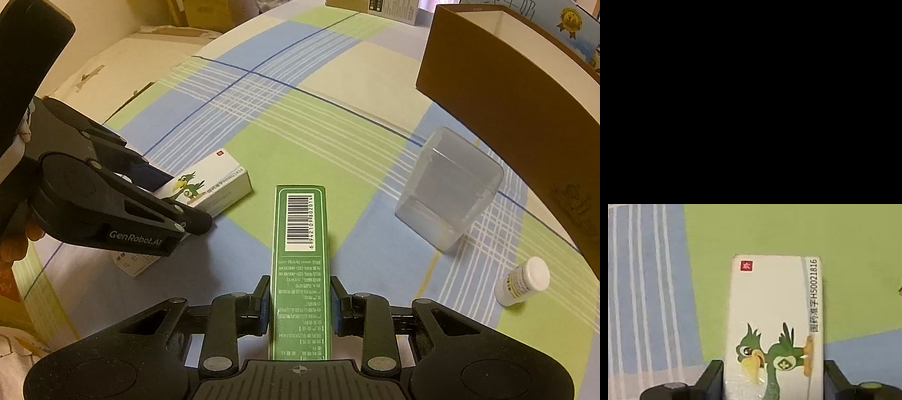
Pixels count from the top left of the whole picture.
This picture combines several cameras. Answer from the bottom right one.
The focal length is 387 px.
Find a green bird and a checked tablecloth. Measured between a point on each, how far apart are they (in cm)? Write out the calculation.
Green bird: pixel (785, 355), depth ~ 15.2 cm
Checked tablecloth: pixel (630, 204), depth ~ 21.2 cm
Difference across the image ~ 11.5 cm
Depth difference = 21.2 - 15.2 = 6.0 cm
Distance = sqrt(difference across the image**2 + depth difference**2) = sqrt(11.5**2 + 6.0**2) = 13.0 cm
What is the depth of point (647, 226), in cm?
20.7
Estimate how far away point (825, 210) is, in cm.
21.4
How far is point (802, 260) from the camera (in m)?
0.171
